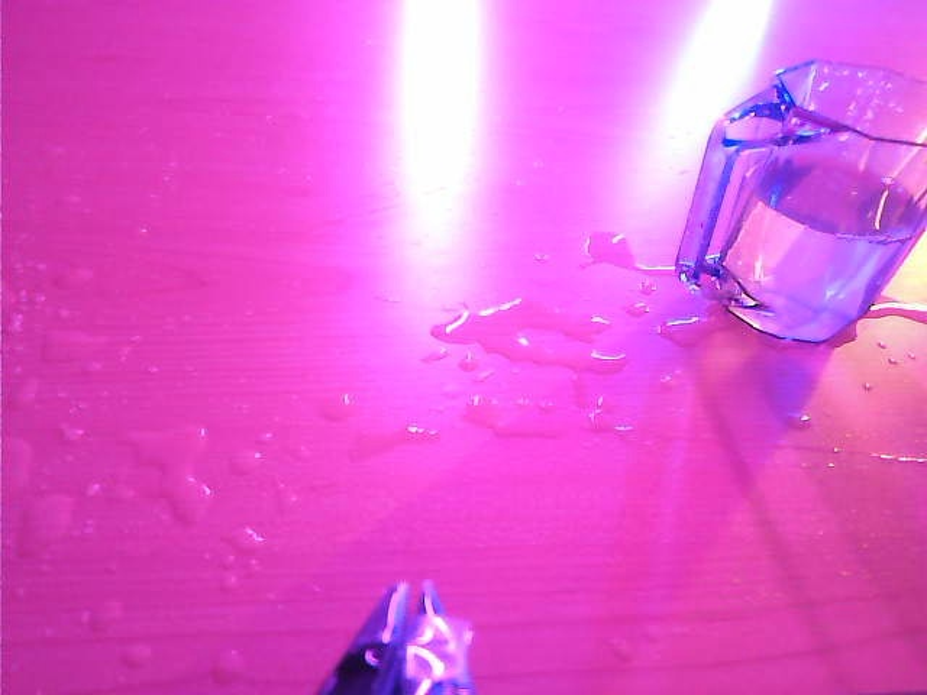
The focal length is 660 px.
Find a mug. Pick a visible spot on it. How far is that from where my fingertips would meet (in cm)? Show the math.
Where the fingertips would meet: pixel (411, 612), depth ≈ 9.5 cm
Mug: pixel (811, 203), depth ≈ 26.0 cm
Ahead = object depth − fingertip depth = 26.0 − 9.5 = 16.5 cm
Right of the fingertips ≈ 14.1 cm
Down from the fingertips ≈ -9.5 cm
Total distance = √(ahead² + right² + down²) = √(16.5² + 14.1² + (-9.5)²) = 23.7 cm
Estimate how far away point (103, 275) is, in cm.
31.0
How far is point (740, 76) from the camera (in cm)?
55.7
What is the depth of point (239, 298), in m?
0.305
